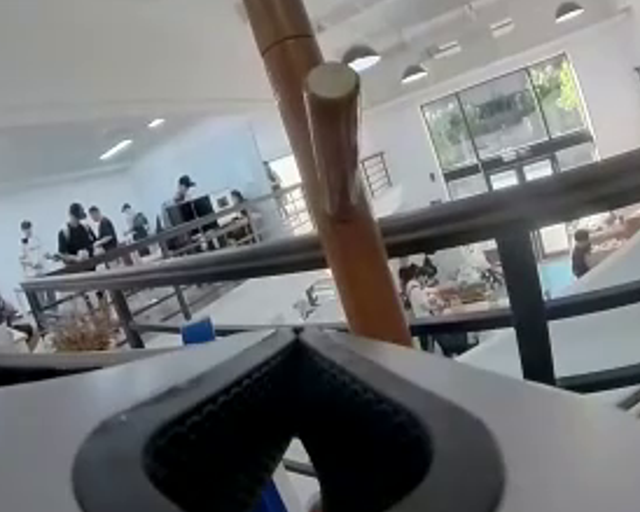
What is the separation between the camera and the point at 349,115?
0.096 m

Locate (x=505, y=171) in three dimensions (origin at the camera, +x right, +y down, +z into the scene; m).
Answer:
(3.434, -1.404, 5.957)

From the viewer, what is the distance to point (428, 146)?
20.662 ft

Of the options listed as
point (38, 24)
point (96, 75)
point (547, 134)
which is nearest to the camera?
point (38, 24)

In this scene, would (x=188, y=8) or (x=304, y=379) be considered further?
(x=188, y=8)

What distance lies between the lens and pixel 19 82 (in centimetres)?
242.8

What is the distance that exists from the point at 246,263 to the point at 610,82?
6.490 meters

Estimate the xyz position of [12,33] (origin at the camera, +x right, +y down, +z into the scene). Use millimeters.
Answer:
(-2938, -1906, 2177)

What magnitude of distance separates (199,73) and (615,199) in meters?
4.557

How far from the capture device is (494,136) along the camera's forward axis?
227.56 inches

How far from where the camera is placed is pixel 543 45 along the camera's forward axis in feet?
15.048

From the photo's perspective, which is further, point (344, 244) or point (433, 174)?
point (433, 174)

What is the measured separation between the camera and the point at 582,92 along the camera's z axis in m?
4.592

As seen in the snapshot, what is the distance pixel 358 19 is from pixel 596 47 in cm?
399.2

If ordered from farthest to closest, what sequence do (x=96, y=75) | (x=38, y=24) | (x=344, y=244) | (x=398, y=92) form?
1. (x=398, y=92)
2. (x=96, y=75)
3. (x=38, y=24)
4. (x=344, y=244)

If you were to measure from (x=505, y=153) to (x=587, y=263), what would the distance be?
2.382 meters

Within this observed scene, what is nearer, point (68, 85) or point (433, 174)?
point (68, 85)

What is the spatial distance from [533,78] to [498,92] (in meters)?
0.653

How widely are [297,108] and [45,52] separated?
400.5cm

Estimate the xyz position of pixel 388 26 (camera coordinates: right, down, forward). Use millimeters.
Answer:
(1236, -3797, 5050)

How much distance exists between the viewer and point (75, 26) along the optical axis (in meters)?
2.603

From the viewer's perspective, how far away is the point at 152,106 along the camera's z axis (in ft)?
11.711

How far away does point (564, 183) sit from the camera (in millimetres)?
502
